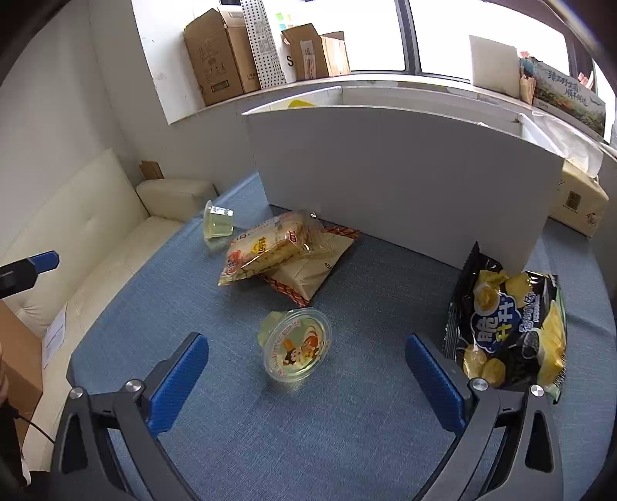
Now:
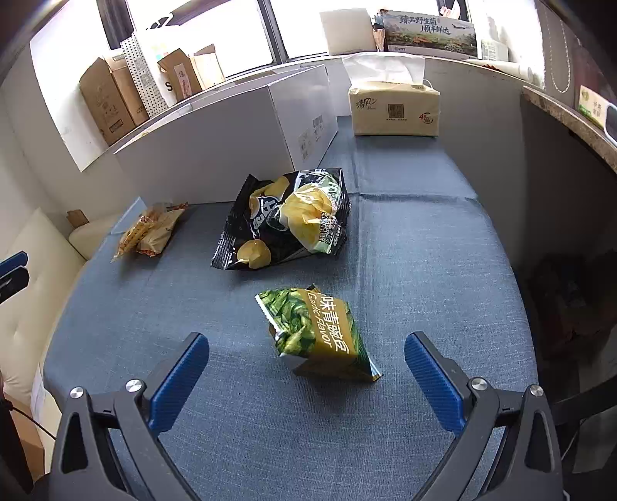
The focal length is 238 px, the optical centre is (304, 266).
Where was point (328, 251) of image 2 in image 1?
[556, 398]
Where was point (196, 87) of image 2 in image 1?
[323, 71]
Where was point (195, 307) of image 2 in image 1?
[388, 426]
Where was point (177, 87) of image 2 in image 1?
[299, 65]
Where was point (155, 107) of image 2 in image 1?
[270, 79]
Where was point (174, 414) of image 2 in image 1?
on the gripper
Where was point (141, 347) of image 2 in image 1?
[277, 457]
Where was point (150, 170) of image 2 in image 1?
[305, 160]
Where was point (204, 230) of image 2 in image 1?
[388, 289]
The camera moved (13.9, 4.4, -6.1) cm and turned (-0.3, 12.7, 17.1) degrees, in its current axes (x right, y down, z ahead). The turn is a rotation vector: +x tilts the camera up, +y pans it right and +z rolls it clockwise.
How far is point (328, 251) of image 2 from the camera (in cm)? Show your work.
Match in image 1: (556, 398)
Lens distortion: too large to triangulate
Depth ≈ 15.7 cm
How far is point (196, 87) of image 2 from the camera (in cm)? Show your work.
Match in image 1: (323, 71)
Lens distortion: too large to triangulate
Depth ≈ 61.3 cm
